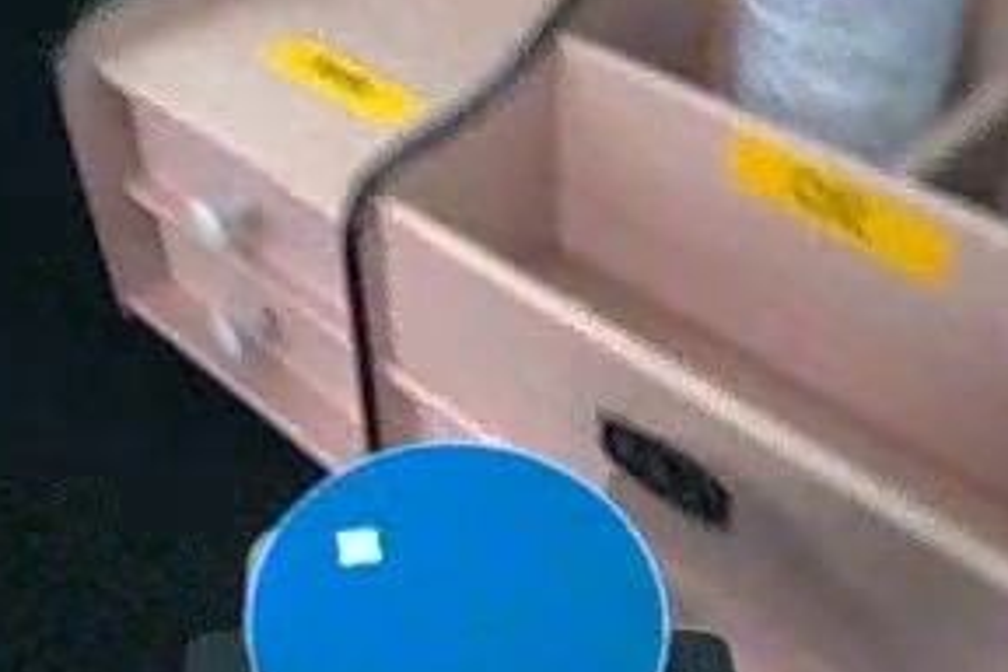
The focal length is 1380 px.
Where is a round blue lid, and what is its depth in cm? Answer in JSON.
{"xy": [453, 603], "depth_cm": 14.7}
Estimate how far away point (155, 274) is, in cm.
40.6
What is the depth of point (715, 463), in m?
0.25
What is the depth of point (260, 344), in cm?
38.0
